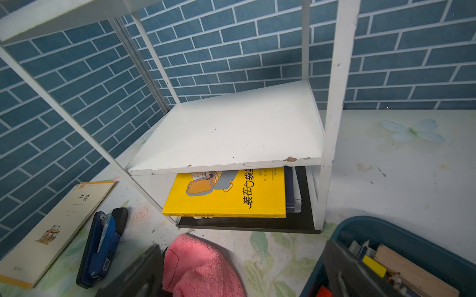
Suppose something hits the yellow book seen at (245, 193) on the side opposite the blue stapler. Does the yellow book move right or left in the image?
left
If the blue stapler started tipping sideways toward the yellow book, which side of the blue stapler, left or right as the camera sees it, would need a brace?
right
